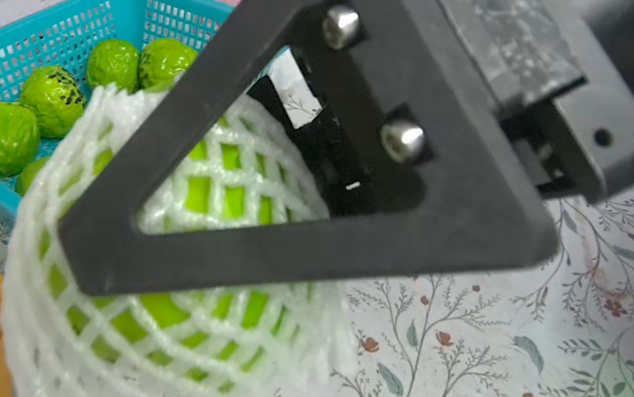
<question>For my depth test, please say which of pixel 448,395 and pixel 289,26 is the farther object. Format: JSON</question>
<answer>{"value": "pixel 448,395"}</answer>
<question>Distance from pixel 232,295 to the custard apple at 180,312, in m? Round it. Format: JSON</question>
<answer>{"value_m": 0.01}</answer>
<question>farther from camera: pixel 621,230 or pixel 141,215? Format: JSON</question>
<answer>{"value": "pixel 621,230"}</answer>
<question>Is the custard apple at 180,312 more distant from the camera than 0.14 meters? Format: JSON</question>
<answer>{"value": false}</answer>
<question>At what distance from the camera does pixel 232,295 appear, in m? Round it. Format: JSON</question>
<answer>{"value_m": 0.10}</answer>
<question>Distance of pixel 83,305 from the lens, in m? Round it. Format: JSON</question>
<answer>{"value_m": 0.10}</answer>
<question>What's the camera's distance to pixel 530,192, in m? Round it. Format: JSON</question>
<answer>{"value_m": 0.09}</answer>
